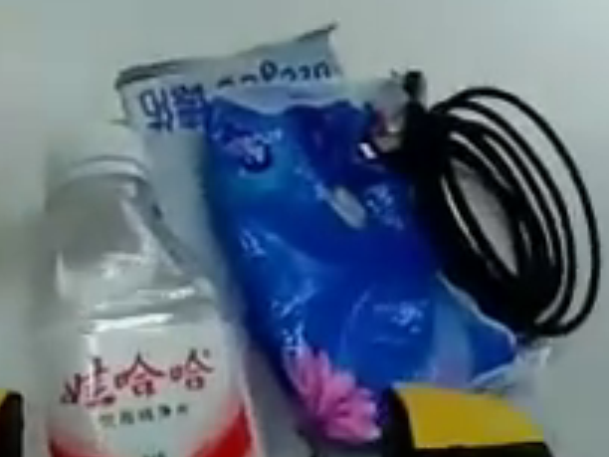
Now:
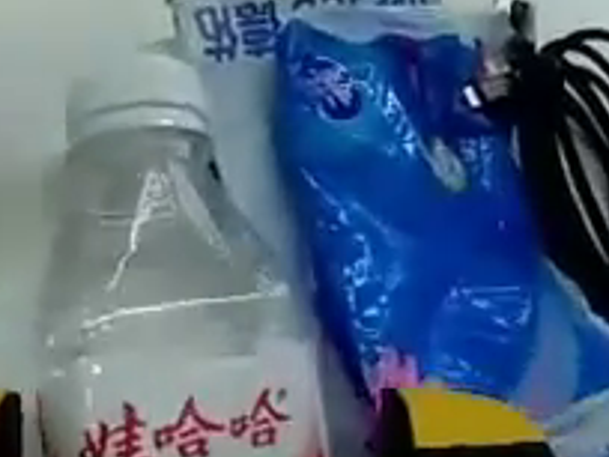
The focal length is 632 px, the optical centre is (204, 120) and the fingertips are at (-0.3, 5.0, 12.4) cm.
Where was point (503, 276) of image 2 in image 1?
[402, 291]
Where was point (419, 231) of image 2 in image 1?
[327, 258]
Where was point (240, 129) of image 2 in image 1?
[177, 185]
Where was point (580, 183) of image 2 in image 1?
[465, 214]
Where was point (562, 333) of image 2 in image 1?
[456, 332]
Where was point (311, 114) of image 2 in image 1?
[233, 171]
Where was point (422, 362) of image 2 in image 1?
[333, 357]
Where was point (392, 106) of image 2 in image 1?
[300, 160]
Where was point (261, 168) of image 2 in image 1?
[195, 213]
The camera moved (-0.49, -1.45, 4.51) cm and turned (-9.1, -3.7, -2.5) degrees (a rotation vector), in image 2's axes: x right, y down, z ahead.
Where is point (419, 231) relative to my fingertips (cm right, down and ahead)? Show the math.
Match in image 1: (327, 258)
Lens distortion: large, but it has little effect on this depth
Without the rotation = (327, 258) rotated by (9.1, 3.7, 2.5) degrees = (363, 163)
Disparity in y = 163 - 231 = -68 px
Pixels from centre = 163 - 120 = 43 px
Depth = (focal length * move down - pixels from centre * move ahead) / disparity = (632 * (-1.45) - 43 * 4.51) / (-68) = (-916.4 - 193.93) / (-68) = -1110.33 / (-68) = 16.3 cm
Right of the camera ~ 5.8 cm
Down from the camera ~ 3.0 cm
Offset = (right, down, depth) - fingertips = (5.8, 3.0, 16.3) - (-0.3, 5.0, 12.4) = (6.1, -2.0, 3.9) cm
Would the fingertips close on that exact spot? no
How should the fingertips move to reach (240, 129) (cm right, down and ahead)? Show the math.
Match in image 1: (177, 185)
Lens distortion: small
Without the rotation = (177, 185) rotated by (9.1, 3.7, 2.5) degrees = (217, 84)
Disparity in y = 84 - 129 = -45 px
Pixels from centre = 84 - 120 = -36 px
Depth = (focal length * move down - pixels from centre * move ahead) / disparity = (632 * (-1.45) - (-36) * 4.51) / (-45) = (-916.4 - (-162.36)) / (-45) = -754.04 / (-45) = 16.8 cm
Right of the camera = (x - centre x) * depth / focal length = (240 - 204) * 16.8 / 632 = 1.0 cm
Down from the camera = (y - centre y) * depth / focal length = (129 - 120) * 16.8 / 632 = 0.2 cm
Offset = (right, down, depth) - fingertips = (1.0, 0.2, 16.8) - (-0.3, 5.0, 12.4) = (1.3, -4.8, 4.4) cm
Would the fingertips close on that exact spot? no
